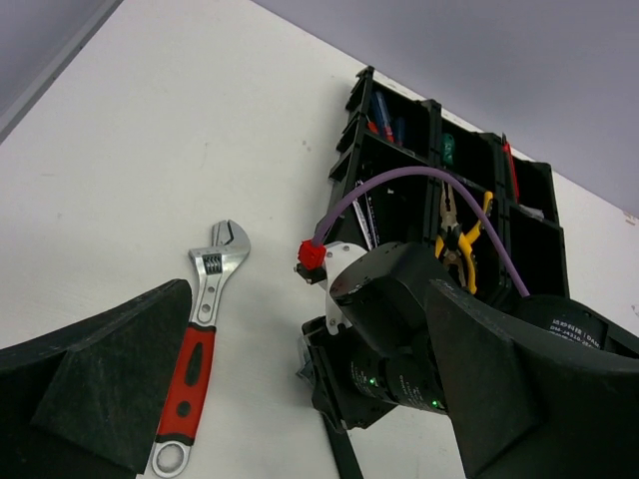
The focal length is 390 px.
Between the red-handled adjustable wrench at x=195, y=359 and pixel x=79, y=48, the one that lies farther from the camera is pixel x=79, y=48.
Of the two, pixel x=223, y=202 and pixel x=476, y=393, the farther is pixel x=223, y=202.
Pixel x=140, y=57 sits 495 mm from the camera.
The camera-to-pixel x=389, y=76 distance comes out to 699 mm.
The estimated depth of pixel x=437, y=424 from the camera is 462 mm.
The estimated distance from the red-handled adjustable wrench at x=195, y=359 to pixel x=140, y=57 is 389 mm.
